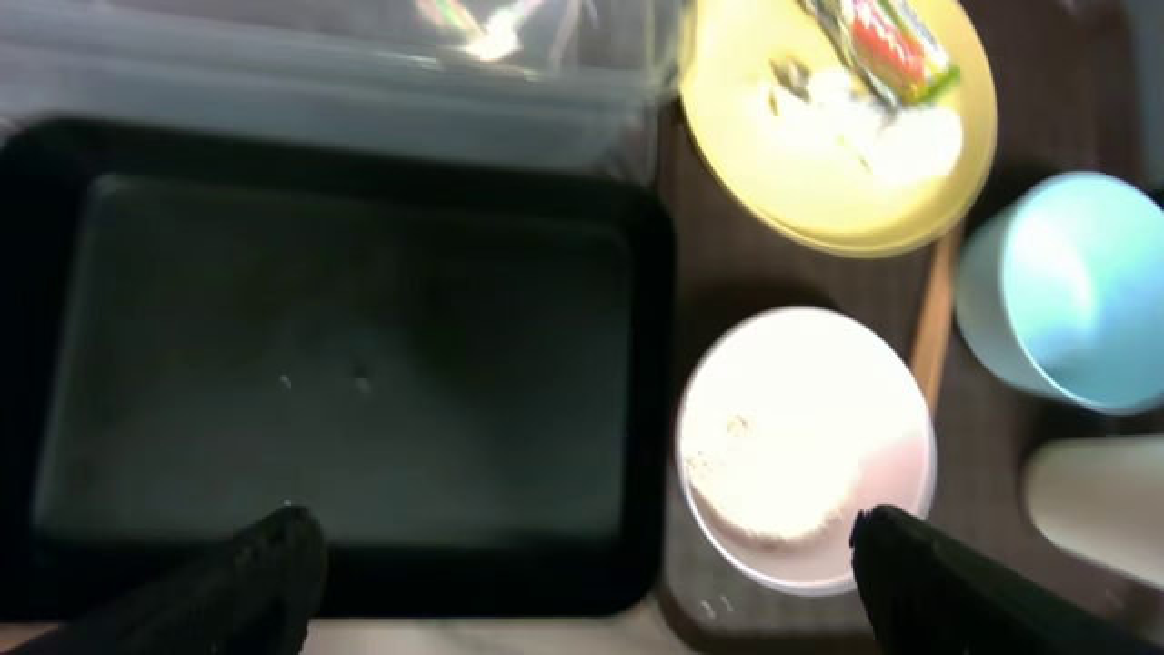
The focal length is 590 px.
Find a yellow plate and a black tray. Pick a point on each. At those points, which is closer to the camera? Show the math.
Yellow plate: pixel (793, 175), depth ~ 31.8 cm
Black tray: pixel (317, 326), depth ~ 26.8 cm
Depths: 26.8 < 31.8
Answer: black tray
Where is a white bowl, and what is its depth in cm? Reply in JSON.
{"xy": [802, 361], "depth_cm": 29.6}
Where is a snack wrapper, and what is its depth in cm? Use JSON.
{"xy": [886, 44], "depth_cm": 32.9}
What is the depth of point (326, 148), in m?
0.243
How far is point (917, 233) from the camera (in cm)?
31.3
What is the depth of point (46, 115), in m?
0.225
